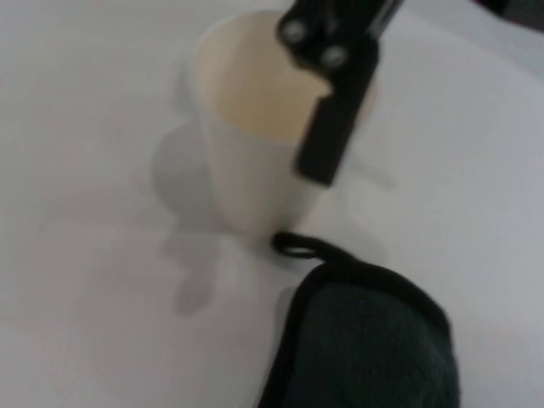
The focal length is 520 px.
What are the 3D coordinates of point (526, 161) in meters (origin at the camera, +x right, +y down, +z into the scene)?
(0.145, -0.025, 0.291)

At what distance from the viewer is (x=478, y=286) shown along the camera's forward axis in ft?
0.802

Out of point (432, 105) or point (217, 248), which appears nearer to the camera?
point (217, 248)

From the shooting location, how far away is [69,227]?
0.237 m

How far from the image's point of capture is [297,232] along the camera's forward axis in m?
0.249

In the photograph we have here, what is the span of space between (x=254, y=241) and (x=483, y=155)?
141 millimetres

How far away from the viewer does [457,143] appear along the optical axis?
293mm

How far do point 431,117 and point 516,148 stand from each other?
0.163 feet

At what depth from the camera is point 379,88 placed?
12.21 inches

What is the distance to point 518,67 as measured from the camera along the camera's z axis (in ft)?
1.101

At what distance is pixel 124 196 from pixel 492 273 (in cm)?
18.0

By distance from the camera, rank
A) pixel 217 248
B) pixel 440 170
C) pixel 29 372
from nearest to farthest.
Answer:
pixel 29 372
pixel 217 248
pixel 440 170

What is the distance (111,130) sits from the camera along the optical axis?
0.888ft

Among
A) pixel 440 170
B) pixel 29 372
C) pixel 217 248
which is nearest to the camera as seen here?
pixel 29 372

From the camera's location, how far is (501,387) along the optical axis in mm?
219

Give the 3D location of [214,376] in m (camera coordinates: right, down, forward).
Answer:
(-0.021, 0.068, 0.208)

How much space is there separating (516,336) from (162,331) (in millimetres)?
155

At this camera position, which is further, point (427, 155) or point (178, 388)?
point (427, 155)

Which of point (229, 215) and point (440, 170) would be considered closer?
point (229, 215)

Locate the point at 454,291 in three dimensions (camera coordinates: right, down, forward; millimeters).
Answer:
(87, 39, 241)

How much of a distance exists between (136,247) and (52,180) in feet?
0.182

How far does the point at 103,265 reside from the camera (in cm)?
22.9

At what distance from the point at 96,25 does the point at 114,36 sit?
14mm
